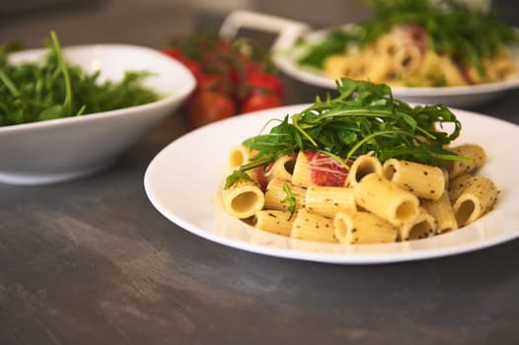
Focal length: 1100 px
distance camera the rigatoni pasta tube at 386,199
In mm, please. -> 660
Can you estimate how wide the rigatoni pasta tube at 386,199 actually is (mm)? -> 22
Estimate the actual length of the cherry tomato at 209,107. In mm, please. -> 38
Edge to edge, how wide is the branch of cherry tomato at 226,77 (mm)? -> 110
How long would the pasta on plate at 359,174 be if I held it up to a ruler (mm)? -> 168
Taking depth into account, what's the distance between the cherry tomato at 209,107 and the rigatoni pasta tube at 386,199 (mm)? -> 268
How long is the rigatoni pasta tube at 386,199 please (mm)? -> 41
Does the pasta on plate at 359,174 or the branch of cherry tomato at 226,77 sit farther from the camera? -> branch of cherry tomato
